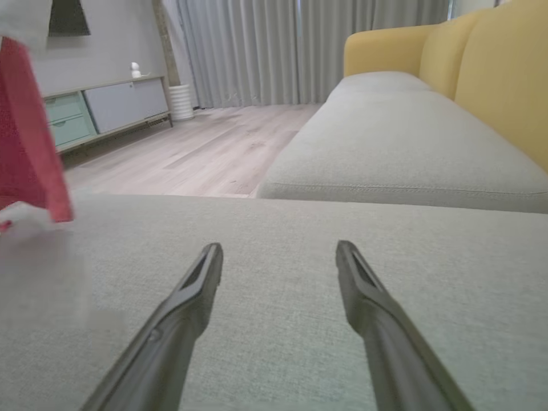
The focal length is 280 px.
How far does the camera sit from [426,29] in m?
2.240

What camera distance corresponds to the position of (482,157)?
52.5cm

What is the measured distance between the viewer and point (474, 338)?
173 mm

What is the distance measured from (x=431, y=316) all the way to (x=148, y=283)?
23.2cm

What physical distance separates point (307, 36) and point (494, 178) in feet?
11.046

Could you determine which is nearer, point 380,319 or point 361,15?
point 380,319

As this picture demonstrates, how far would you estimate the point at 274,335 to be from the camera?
188mm

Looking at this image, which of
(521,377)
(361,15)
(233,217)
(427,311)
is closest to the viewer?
(521,377)

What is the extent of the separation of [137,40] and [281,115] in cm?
161.5

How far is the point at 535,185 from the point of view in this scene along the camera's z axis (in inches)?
18.04

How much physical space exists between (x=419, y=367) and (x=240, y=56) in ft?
13.138

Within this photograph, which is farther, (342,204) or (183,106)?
(183,106)

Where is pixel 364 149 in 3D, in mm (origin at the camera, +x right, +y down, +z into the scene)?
(189, -116, 598)

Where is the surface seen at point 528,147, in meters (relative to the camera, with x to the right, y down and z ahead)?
(0.569, -0.130, 0.620)

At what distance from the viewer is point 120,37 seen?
270.9 cm

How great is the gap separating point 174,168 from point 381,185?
1.537 meters

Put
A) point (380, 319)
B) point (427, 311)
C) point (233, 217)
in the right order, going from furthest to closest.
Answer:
point (233, 217), point (427, 311), point (380, 319)

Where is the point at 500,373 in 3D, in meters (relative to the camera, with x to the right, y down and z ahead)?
(0.133, 0.098, 0.152)

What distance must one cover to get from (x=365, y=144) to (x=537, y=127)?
37.1cm

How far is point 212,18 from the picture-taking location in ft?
11.443

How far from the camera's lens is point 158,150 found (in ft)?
7.304

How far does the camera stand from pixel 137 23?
2.903 m

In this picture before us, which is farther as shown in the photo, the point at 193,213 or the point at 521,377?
the point at 193,213
